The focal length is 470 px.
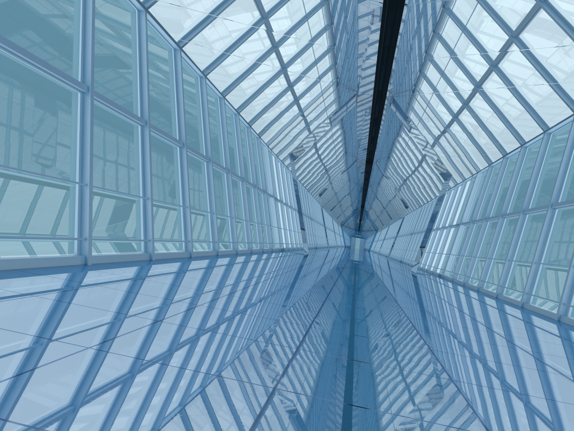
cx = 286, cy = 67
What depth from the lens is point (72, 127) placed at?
38168mm

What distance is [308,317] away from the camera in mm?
4548

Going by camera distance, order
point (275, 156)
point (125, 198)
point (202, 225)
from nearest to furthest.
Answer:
point (275, 156), point (202, 225), point (125, 198)

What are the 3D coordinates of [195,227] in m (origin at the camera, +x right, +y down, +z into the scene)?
(-5.03, 8.84, 26.22)

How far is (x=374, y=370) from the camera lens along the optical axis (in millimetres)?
2974

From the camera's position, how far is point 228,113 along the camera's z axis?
3397 cm

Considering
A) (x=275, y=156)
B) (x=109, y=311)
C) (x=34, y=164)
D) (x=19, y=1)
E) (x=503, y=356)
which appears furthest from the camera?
(x=19, y=1)

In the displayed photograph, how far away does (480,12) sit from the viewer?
6.12m

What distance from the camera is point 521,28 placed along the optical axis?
6.67 metres

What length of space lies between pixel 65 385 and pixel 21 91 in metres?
46.2

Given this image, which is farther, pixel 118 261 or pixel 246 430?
pixel 118 261

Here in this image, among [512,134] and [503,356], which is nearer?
[503,356]

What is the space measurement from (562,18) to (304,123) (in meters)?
9.05

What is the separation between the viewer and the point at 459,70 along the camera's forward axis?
8.22 m

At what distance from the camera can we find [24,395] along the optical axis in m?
1.80

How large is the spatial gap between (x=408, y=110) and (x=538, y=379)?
7.27 m

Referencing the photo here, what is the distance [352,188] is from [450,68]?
19888 mm

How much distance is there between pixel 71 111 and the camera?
1542 inches

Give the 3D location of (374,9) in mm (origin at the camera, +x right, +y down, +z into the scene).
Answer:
(1128, -740, 6103)

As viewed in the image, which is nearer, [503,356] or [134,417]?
[134,417]

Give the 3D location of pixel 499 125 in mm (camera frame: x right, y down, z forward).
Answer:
(5510, 1500, 12293)

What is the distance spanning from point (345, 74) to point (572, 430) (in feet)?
22.1

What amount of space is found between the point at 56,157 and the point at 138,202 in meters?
11.4
